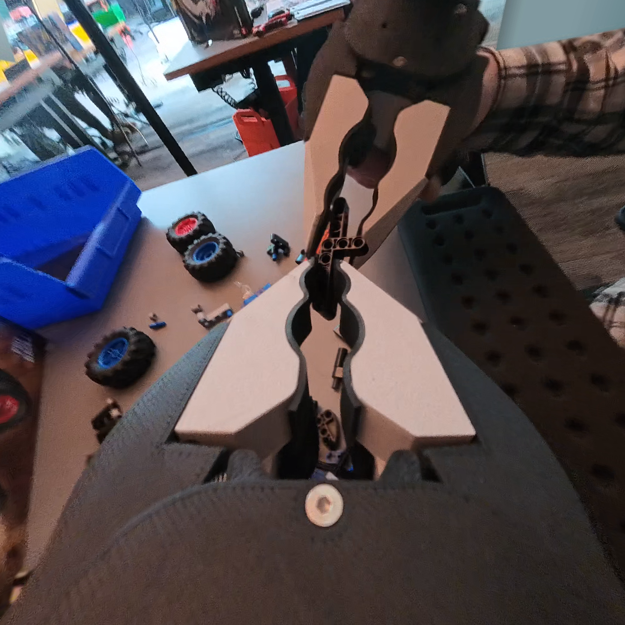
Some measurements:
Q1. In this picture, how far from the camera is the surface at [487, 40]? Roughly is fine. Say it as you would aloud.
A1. one hundred ninety-two centimetres

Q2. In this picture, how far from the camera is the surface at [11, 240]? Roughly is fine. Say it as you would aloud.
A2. fifty centimetres

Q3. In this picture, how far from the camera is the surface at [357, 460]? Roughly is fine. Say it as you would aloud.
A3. twenty centimetres

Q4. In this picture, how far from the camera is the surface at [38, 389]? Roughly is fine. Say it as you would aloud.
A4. thirty-three centimetres

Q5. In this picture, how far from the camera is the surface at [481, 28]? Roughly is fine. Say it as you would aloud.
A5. fifteen centimetres

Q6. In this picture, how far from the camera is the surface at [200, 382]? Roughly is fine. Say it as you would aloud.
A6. eight centimetres

